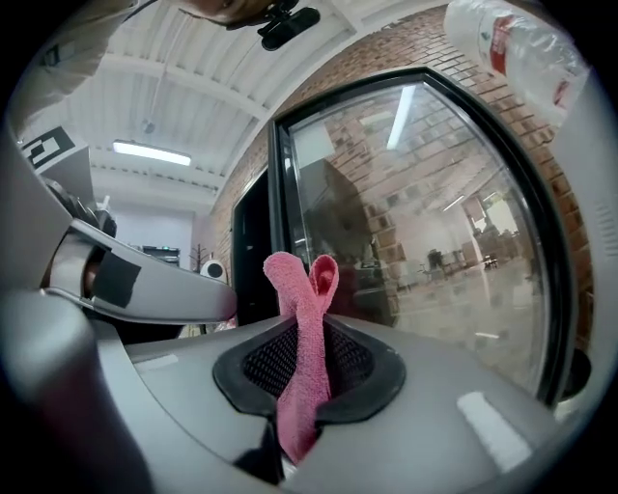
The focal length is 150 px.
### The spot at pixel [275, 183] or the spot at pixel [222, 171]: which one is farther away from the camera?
spot at pixel [222, 171]

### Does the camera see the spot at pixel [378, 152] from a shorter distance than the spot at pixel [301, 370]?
No

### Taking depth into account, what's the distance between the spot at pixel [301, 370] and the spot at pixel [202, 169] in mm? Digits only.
3231

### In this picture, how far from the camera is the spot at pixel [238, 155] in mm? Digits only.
1807

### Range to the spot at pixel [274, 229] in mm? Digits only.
182

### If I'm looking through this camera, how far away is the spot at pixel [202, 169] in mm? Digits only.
2155

